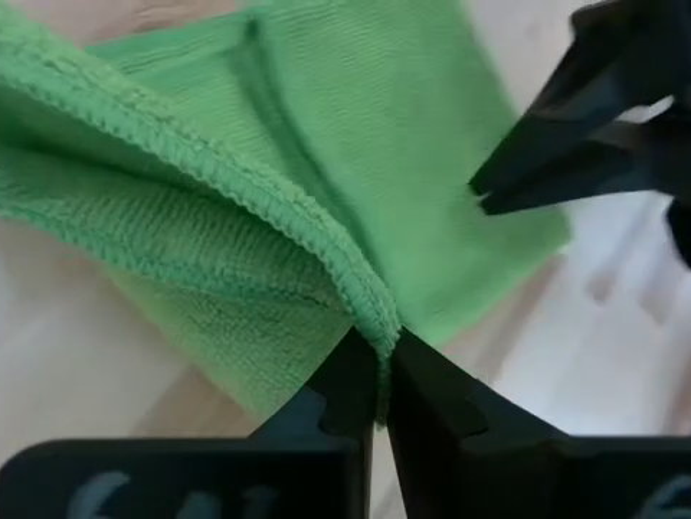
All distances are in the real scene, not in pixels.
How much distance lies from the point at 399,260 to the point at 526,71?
144 mm

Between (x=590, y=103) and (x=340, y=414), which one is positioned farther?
(x=590, y=103)

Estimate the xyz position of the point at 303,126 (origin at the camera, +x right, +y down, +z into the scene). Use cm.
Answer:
(-1.6, -5.1, 17.9)

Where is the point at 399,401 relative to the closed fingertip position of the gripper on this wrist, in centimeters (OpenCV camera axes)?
(0.3, 0.6, -2.4)

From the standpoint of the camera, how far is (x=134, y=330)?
0.152 metres

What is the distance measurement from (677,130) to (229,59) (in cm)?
16.3

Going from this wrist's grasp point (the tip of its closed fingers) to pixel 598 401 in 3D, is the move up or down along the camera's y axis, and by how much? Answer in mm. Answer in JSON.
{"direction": "down", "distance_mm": 53}

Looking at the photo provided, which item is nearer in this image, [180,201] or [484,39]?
[180,201]

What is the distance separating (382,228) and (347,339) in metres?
0.098

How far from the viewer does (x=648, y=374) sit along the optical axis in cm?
26.5

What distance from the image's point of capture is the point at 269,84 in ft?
0.581

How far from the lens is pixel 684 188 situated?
0.167m

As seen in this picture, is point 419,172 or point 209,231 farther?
point 419,172

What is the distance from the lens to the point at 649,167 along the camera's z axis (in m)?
0.165

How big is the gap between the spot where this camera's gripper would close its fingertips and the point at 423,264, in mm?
91

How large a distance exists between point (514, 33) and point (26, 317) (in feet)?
0.866

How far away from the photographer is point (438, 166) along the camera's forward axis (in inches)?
8.16

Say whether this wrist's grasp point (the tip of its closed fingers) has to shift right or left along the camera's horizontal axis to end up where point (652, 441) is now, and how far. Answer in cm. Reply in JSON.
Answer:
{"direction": "right", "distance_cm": 1.7}

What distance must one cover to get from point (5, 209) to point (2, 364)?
4.7 centimetres

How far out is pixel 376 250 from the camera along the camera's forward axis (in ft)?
0.606

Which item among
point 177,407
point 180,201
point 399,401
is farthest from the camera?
point 177,407

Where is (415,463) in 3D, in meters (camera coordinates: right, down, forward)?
(0.011, 0.034, 0.077)

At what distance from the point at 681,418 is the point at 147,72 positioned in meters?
0.326

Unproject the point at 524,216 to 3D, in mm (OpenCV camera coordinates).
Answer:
(85, -20, 225)

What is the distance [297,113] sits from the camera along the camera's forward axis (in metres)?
0.178

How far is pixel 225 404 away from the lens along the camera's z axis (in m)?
0.161

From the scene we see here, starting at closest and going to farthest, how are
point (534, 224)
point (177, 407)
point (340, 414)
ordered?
point (340, 414), point (177, 407), point (534, 224)
